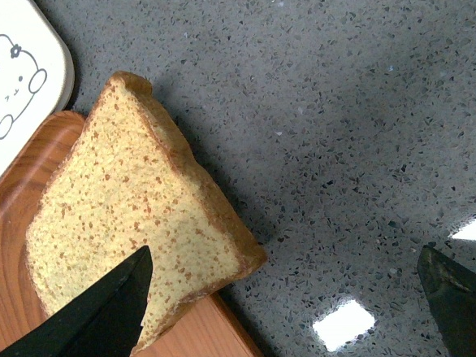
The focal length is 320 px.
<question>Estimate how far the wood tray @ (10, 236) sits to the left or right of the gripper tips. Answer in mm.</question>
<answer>183 mm to the left</answer>
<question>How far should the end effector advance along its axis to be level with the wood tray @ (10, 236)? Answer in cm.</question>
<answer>10 cm</answer>
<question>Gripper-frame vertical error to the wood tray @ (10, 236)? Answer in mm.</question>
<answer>82 mm down</answer>
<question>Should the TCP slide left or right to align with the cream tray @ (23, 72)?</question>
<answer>Left</answer>
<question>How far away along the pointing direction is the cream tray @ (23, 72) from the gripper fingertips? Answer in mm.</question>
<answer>170 mm</answer>
